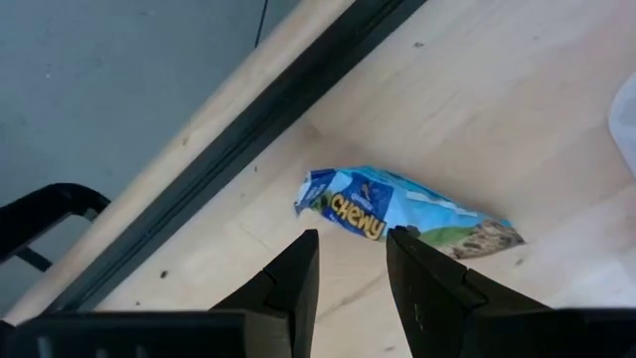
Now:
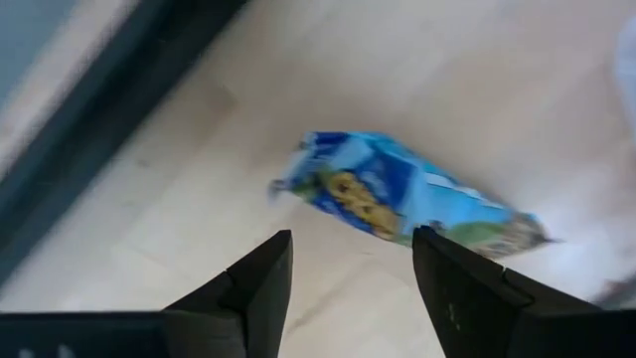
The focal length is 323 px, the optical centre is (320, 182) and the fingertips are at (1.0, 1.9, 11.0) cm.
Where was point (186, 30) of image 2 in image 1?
[301, 95]
